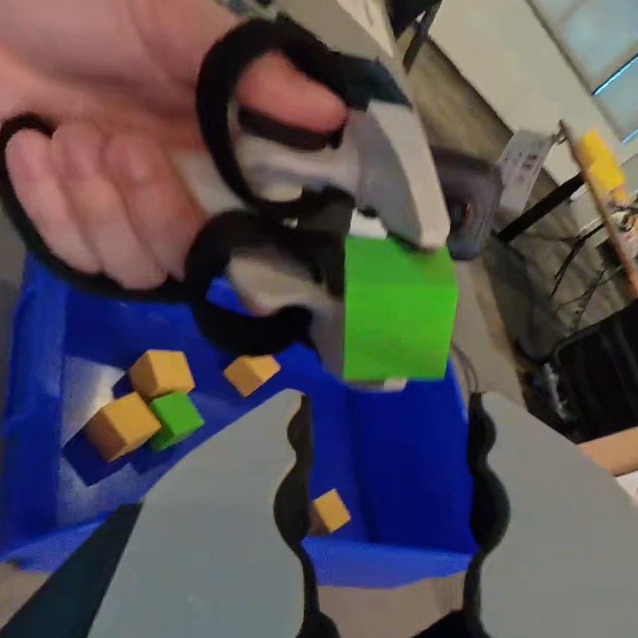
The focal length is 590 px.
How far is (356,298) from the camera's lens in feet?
0.456

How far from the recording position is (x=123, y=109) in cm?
22.1

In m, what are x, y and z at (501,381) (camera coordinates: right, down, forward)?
(0.258, 0.097, 0.804)

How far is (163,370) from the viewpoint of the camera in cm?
37.7

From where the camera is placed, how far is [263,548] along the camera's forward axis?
8.2cm

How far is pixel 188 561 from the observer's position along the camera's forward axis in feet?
0.263

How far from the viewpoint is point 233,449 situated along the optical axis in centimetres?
10.6

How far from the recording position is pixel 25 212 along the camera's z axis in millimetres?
207

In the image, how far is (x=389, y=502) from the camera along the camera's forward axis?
461 millimetres

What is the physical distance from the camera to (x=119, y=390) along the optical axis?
382 millimetres

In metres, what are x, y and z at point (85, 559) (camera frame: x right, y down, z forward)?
(-0.032, 0.035, 0.082)
